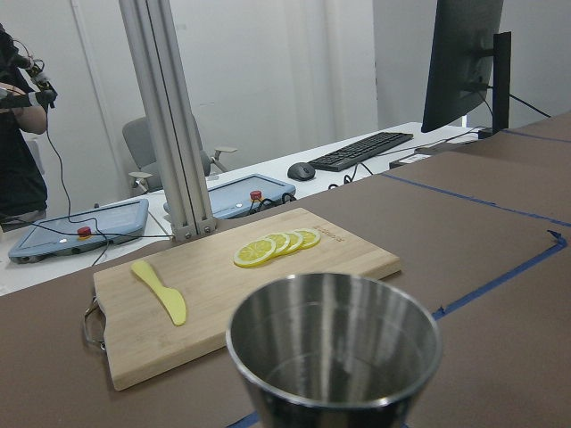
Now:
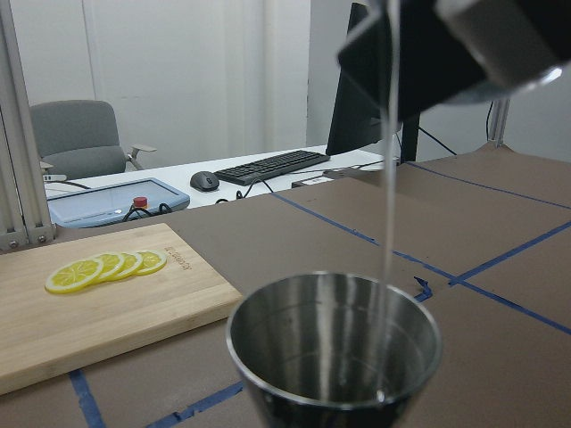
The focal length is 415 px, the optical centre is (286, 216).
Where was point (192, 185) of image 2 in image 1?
[290, 176]
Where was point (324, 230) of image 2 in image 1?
[443, 200]
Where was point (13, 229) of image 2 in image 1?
[187, 223]
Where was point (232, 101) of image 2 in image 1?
[299, 94]
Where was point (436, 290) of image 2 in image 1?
[569, 240]
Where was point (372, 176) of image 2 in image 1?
[470, 148]
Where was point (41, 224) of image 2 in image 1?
[205, 217]
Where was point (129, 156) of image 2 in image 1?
[213, 158]
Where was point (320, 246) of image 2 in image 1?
[446, 214]
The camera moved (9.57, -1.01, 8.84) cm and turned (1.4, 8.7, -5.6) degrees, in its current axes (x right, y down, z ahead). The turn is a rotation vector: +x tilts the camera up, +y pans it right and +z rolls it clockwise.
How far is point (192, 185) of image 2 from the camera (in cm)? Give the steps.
Match in image 1: (290, 176)
Lens distortion: small
Corrected for the turn = (290, 176) rotated by (-1.4, -8.7, 5.6) degrees = (230, 183)
Disparity in x = 230 - 192 = 38 px
Pixels from centre = 230 - 286 = -56 px
Depth = (focal length * move right - pixels from centre * move ahead) / disparity = (415 * 9.57 - (-56) * 8.84) / 38 = (3971.55 - (-495.04)) / 38 = 4466.59 / 38 = 117.5 cm
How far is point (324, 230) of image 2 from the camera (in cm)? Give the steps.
Match in image 1: (443, 200)
Lens distortion: small
Corrected for the turn = (443, 200) rotated by (-1.4, -8.7, 5.6) degrees = (375, 222)
Disparity in x = 375 - 324 = 51 px
Pixels from centre = 375 - 286 = 89 px
Depth = (focal length * move right - pixels from centre * move ahead) / disparity = (415 * 9.57 - 89 * 8.84) / 51 = (3971.55 - 786.76) / 51 = 3184.79 / 51 = 62.4 cm
